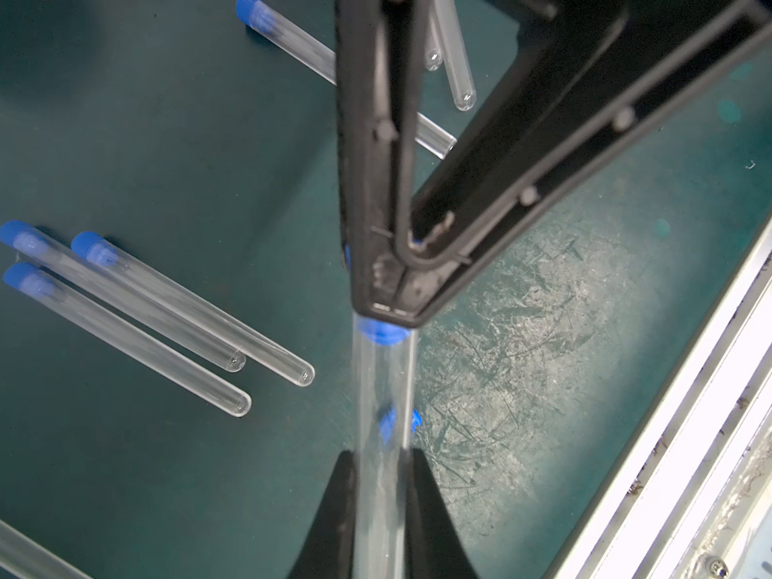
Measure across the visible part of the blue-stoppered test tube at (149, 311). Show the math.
Real size ≈ 16.3 cm
Endpoints: (2, 225), (243, 366)
Apparent size = √((243 − 2)² + (366 − 225)²) = 279 px
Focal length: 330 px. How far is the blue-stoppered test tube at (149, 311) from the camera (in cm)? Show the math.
Depth = focal length × real size / apparent size = 330 × 16.3 / 279 = 19.3 cm
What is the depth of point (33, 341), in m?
0.197
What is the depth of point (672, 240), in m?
0.212
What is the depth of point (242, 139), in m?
0.205
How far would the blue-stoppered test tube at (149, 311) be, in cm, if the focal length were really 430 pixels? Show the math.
Depth = focal length × real size / apparent size = 430 × 16.3 / 279 = 25.1 cm
